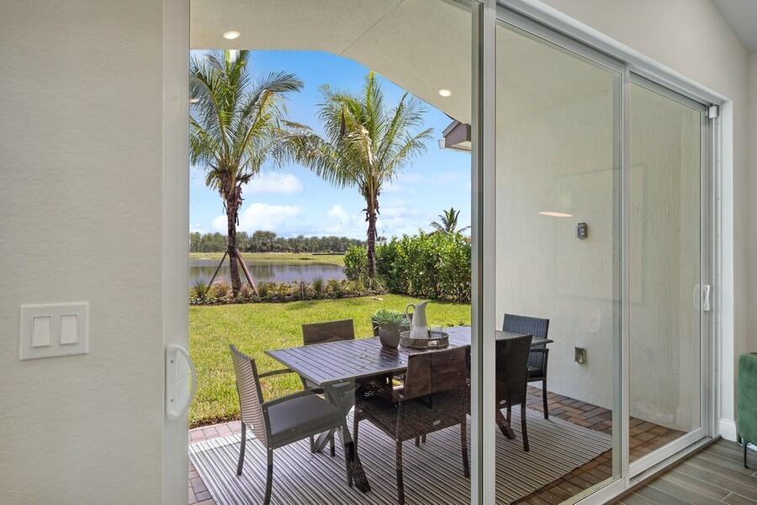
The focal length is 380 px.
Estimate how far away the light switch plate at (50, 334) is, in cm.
83.1
